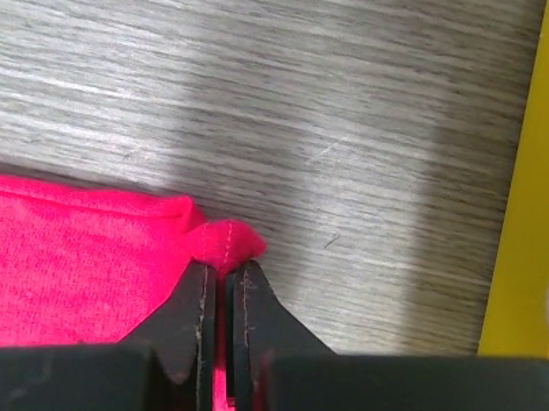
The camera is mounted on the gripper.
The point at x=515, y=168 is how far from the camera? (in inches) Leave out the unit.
5.7
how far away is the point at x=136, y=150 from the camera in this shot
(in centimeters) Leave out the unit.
14.0
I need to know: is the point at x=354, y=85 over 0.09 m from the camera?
Yep.
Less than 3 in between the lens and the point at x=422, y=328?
Nope.
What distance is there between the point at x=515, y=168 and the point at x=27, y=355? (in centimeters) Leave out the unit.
13.9
